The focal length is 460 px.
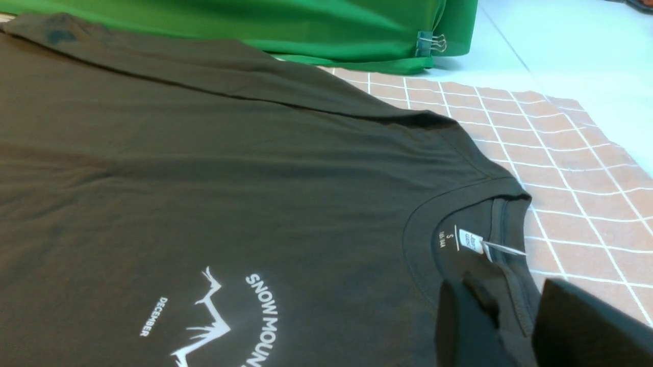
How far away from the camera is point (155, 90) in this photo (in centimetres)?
50.9

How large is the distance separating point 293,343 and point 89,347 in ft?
0.369

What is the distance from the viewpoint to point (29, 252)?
1.005 feet

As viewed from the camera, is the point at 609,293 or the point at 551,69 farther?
the point at 551,69

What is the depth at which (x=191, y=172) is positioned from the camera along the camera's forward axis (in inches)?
15.65

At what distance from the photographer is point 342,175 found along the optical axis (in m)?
0.420

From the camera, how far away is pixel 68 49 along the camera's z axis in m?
0.557

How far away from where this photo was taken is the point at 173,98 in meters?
0.498

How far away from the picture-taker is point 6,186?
0.356 m

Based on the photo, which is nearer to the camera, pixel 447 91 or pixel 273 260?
pixel 273 260

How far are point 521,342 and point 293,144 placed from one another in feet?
0.877

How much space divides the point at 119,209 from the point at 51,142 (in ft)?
0.390

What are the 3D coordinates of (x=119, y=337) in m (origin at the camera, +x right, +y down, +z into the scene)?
(-0.123, 0.083, 0.264)

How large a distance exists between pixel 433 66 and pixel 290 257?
0.468 meters

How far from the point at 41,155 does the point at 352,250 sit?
0.902ft

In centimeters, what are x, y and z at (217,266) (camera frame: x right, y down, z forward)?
(-8.1, 5.1, 31.6)

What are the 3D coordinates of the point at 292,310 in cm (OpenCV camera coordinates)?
(-2.8, 7.5, 29.4)

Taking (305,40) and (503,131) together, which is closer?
(503,131)

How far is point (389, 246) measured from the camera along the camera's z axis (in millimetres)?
352

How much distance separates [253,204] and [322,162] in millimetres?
86

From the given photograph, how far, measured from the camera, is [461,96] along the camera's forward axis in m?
0.606

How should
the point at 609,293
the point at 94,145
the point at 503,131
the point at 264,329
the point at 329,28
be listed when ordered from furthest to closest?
1. the point at 329,28
2. the point at 503,131
3. the point at 94,145
4. the point at 609,293
5. the point at 264,329

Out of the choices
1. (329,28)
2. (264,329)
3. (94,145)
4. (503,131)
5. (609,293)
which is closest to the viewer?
(264,329)
